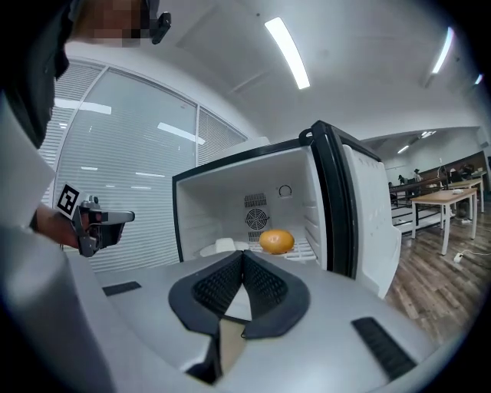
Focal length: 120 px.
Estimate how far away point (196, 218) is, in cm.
38.6
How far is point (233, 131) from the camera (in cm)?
176.0
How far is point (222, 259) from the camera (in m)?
0.088
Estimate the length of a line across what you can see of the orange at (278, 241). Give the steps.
Actual size ~ 9.0 cm
Edge pixels: (259, 241), (294, 241)
Apparent size = 294 - 259 = 35 px
